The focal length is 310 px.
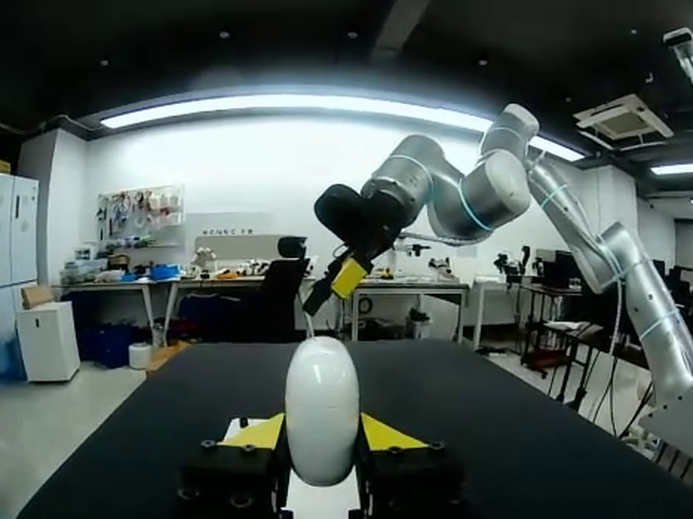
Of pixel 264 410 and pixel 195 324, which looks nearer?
pixel 264 410

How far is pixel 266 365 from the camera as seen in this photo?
572 millimetres

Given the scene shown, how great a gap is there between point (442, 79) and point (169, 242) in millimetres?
3486

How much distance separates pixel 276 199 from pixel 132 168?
1.78m

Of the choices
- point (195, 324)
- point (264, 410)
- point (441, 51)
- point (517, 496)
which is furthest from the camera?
point (441, 51)

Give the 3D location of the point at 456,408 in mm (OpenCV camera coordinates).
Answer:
(169, 218, 411)

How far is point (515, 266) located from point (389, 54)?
2.47 meters

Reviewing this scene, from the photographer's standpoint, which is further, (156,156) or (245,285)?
(156,156)

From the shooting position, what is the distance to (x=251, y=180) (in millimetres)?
3084

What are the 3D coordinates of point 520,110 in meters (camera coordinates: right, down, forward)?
(0.424, -0.377, 0.621)

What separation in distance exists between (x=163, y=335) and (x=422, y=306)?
259.0cm

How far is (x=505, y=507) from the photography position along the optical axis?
0.20 m

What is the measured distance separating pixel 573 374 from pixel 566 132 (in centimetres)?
308.5

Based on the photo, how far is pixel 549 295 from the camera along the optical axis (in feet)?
7.39

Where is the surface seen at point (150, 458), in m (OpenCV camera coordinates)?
(-0.219, 0.217, 0.245)

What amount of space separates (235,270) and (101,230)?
71.51 inches

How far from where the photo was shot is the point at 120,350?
2150 millimetres

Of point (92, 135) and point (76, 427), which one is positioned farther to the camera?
point (92, 135)

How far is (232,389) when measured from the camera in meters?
0.46

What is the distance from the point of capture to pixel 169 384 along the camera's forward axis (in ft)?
1.46

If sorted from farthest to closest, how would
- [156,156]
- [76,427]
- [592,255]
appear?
[156,156]
[76,427]
[592,255]

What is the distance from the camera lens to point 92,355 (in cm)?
209.1

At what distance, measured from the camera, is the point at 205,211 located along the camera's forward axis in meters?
3.00
